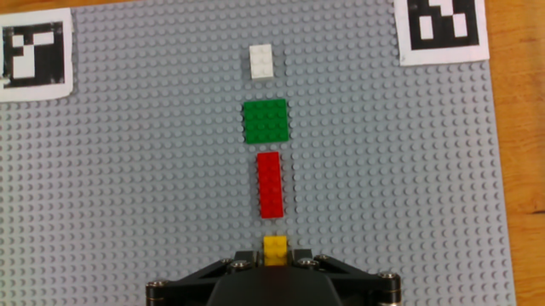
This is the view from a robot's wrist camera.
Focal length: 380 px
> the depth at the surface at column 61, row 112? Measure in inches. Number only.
11.8
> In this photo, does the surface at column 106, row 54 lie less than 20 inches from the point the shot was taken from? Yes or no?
Yes
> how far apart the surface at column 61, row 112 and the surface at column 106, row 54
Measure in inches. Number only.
2.2
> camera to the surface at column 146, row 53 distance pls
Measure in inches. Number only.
11.7
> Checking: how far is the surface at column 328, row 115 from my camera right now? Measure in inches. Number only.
11.3
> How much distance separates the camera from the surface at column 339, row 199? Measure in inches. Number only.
11.1
